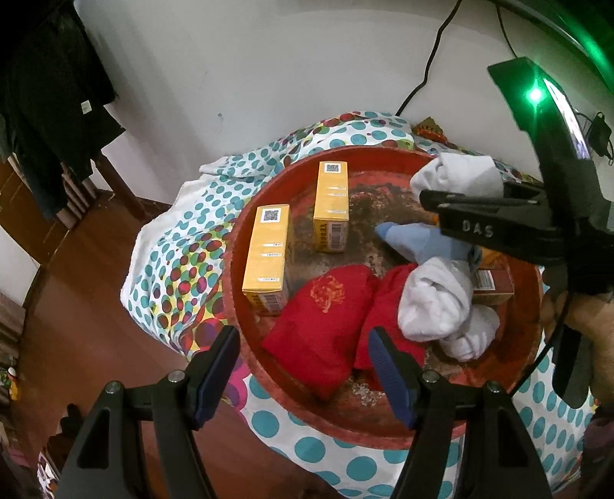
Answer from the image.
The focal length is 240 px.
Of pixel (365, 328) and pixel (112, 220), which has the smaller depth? pixel (365, 328)
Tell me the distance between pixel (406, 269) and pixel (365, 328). about 6.5 centimeters
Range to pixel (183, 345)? about 20.4 centimeters
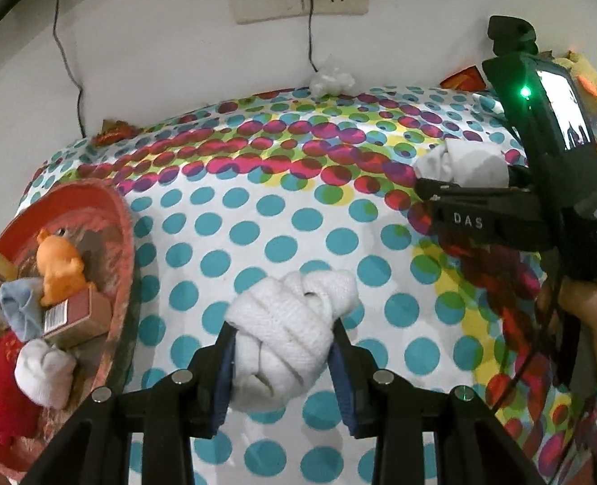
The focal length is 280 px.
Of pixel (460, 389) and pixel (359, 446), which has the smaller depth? pixel (460, 389)
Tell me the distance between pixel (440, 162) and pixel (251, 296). about 18.5 centimeters
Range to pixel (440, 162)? about 19.7 centimeters
